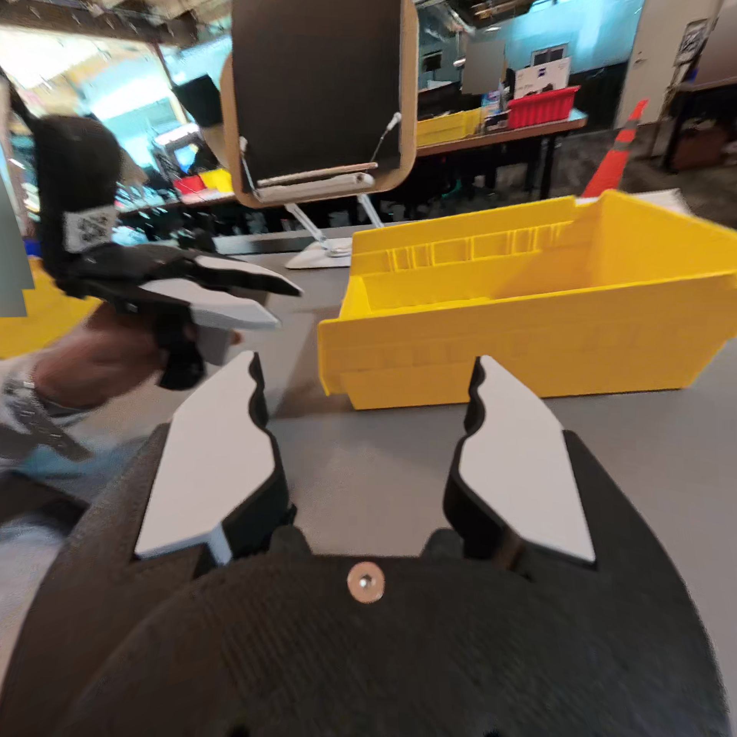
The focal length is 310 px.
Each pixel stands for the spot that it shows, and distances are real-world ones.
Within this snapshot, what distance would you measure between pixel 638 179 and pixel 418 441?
14.300 ft

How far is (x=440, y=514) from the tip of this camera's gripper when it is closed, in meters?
0.124

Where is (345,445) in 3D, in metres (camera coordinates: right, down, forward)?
(-0.019, 0.064, 0.256)

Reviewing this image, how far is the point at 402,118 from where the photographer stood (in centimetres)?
43.1

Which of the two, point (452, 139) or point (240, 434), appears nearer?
point (240, 434)

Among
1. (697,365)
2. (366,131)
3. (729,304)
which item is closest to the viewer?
(729,304)

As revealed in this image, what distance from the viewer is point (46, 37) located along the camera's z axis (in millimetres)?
4525

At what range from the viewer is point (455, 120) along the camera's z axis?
1507mm

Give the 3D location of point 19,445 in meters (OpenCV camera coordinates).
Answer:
(-0.277, 0.061, 0.246)

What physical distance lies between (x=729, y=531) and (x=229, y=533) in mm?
251

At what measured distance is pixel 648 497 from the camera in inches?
7.30

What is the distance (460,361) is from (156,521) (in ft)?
0.667

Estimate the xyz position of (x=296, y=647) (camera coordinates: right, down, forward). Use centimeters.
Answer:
(-1.0, 3.9, 4.3)

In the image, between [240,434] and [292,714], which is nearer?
[292,714]

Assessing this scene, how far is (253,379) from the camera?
106mm

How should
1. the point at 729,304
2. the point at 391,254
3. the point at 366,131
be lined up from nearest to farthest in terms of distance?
the point at 729,304 → the point at 391,254 → the point at 366,131

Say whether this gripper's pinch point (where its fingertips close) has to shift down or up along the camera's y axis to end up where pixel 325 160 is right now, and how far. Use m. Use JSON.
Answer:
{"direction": "up", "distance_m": 0.317}

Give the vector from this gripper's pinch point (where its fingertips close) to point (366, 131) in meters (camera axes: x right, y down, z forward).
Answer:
(-0.002, -0.338, 0.305)

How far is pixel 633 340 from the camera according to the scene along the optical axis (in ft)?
0.682

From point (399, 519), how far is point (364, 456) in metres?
0.057

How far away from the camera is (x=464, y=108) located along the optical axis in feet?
7.320

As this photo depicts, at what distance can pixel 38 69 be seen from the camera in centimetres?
453.3

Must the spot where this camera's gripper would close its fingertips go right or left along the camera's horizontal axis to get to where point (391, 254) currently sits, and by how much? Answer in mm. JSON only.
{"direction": "right", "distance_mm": 29}

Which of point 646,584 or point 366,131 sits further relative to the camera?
point 366,131

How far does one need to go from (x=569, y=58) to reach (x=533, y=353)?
2231 millimetres

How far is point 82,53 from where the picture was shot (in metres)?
4.779

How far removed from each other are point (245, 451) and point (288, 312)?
418 millimetres
